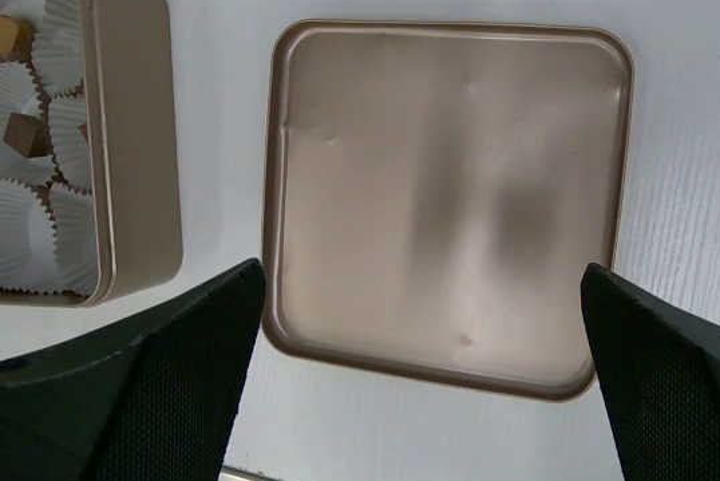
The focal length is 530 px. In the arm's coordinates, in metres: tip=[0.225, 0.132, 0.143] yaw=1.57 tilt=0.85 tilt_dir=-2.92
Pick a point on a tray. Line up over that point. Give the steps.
Tray: pixel (447, 157)
Going straight down, the gripper lands at: (484, 231)
Error right in the image ≈ -0.020 m
Error up in the image ≈ 0.039 m
Image right, in the arm's axes = (cos(yaw), sin(yaw)) = (cos(1.57), sin(1.57)) = (0.001, 1.000)
Image up, in the arm's axes = (-sin(yaw), cos(yaw)) = (-1.000, 0.001)
Move = error right · image right + error up · image up = -0.020 · (0.001, 1.000) + 0.039 · (-1.000, 0.001) = (-0.039, -0.020) m
Goal = tip + move = (0.225, 0.132) + (-0.039, -0.020) = (0.186, 0.112) m
Distance to move = √((-0.039)² + (-0.020)²) = 0.044 m
Already lined up (within 0.02 m)? 0.044 ≥ 0.02, so no
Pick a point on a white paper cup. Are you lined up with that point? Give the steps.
White paper cup: pixel (67, 110)
Going straight down, the gripper lands at: (484, 231)
Error right in the image ≈ -0.230 m
Error up in the image ≈ 0.066 m
Image right, in the arm's axes = (cos(yaw), sin(yaw)) = (cos(1.57), sin(1.57)) = (0.001, 1.000)
Image up, in the arm's axes = (-sin(yaw), cos(yaw)) = (-1.000, 0.001)
Move = error right · image right + error up · image up = -0.230 · (0.001, 1.000) + 0.066 · (-1.000, 0.001) = (-0.066, -0.230) m
Goal = tip + move = (0.225, 0.132) + (-0.066, -0.230) = (0.159, -0.098) m
Distance to move = √((-0.066)² + (-0.230)²) = 0.239 m
Lined up (within 0.02 m)? 0.239 ≥ 0.02, so no
